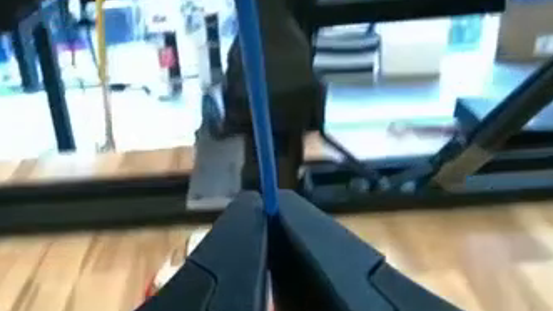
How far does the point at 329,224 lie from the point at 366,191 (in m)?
0.432

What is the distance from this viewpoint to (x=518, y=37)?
10.054 feet

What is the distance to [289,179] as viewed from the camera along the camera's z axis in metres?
0.504

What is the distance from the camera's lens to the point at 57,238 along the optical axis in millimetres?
491

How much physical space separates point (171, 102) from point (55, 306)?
272.0 cm

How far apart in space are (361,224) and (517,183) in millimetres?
147

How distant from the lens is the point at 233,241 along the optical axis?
0.256 feet

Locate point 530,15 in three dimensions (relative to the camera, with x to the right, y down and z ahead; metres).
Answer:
(1.332, -0.746, 3.013)

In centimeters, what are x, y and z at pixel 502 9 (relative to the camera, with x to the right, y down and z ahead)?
(33.4, -22.0, 84.4)

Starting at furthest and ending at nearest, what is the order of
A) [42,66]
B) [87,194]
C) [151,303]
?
1. [42,66]
2. [87,194]
3. [151,303]

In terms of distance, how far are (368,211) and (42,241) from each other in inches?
11.90

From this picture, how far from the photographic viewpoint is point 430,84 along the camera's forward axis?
2884 mm

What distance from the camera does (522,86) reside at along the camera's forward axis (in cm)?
48.3

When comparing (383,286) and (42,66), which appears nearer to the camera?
(383,286)

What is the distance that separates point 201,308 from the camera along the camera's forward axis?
60 millimetres

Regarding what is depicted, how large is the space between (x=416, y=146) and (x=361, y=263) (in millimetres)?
544

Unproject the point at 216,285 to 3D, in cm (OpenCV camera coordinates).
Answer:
(-0.7, 1.6, 6.6)

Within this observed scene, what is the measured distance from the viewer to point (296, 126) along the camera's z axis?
0.482m

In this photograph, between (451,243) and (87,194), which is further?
(87,194)

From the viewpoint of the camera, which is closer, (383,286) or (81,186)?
(383,286)

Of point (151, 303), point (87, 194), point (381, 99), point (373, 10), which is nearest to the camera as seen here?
point (151, 303)

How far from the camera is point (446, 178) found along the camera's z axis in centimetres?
50.2

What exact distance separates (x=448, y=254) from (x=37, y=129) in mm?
2713
